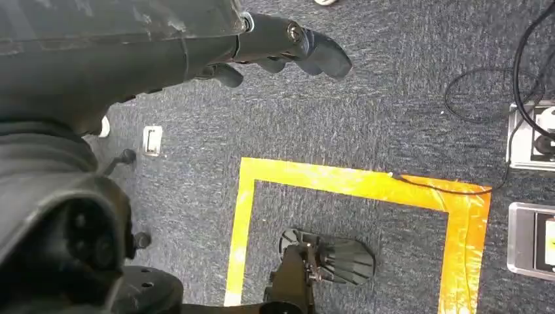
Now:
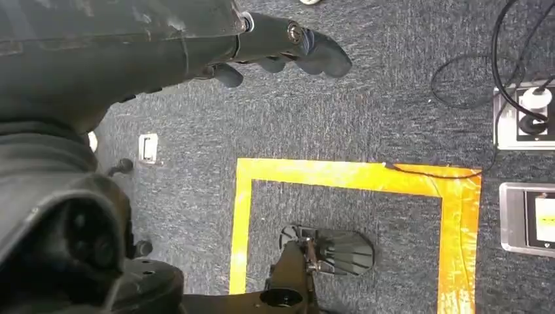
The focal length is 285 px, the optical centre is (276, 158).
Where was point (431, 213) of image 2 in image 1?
[436, 227]
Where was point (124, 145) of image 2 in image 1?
[128, 136]
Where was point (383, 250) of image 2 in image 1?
[385, 261]
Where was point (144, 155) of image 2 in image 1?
[148, 147]
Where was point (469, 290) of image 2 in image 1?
[470, 309]
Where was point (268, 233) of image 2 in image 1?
[268, 235]
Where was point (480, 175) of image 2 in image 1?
[489, 193]
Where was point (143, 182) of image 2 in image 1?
[145, 174]
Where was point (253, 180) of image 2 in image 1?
[256, 181]
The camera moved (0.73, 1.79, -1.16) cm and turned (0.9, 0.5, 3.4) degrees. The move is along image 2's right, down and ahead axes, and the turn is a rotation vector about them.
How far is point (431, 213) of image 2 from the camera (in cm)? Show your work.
In image 1: (436, 227)
Lens distortion: small
Corrected for the turn = (436, 227) rotated by (-0.9, -0.5, -3.4) degrees = (437, 222)
Shift in y = 222 − 213 = 9 px, too small to triangulate
Estimated depth ≈ 60.3 cm
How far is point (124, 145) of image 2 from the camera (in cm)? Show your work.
In image 1: (128, 136)
Lens distortion: small
Corrected for the turn = (128, 136) rotated by (-0.9, -0.5, -3.4) degrees = (124, 149)
Shift in y = 149 − 145 = 4 px, too small to triangulate
Estimated depth ≈ 125.3 cm
